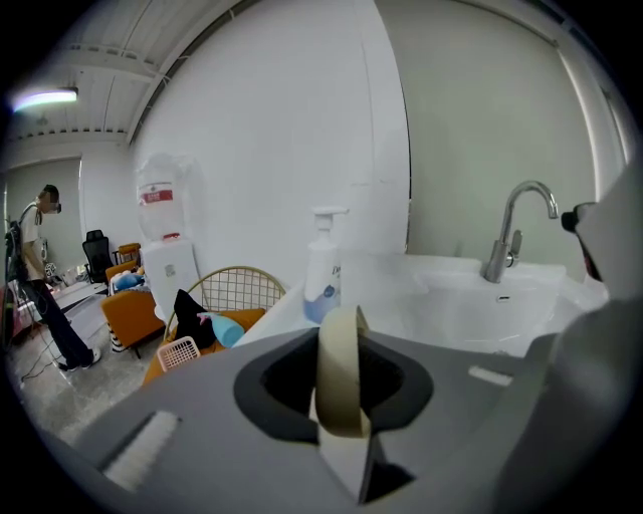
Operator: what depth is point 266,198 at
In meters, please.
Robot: approximately 0.494 m
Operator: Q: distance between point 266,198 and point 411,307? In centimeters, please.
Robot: approximately 52.9 cm
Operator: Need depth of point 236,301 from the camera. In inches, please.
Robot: approximately 25.0 in
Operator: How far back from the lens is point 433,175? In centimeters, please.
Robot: approximately 42.9 cm
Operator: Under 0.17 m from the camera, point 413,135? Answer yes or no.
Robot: no
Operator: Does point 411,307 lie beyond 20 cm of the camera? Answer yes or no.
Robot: yes
